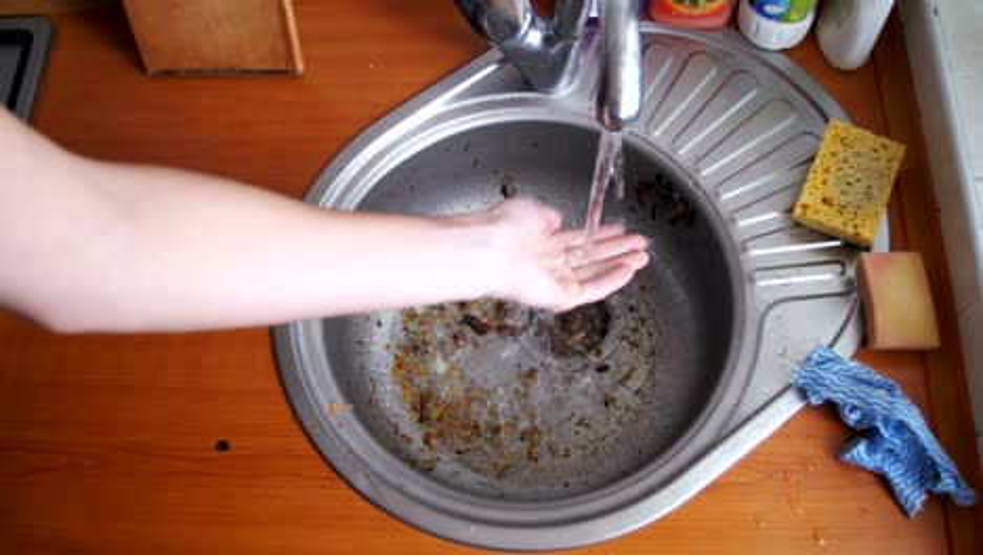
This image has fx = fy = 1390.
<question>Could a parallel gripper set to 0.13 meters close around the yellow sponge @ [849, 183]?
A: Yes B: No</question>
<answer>A</answer>
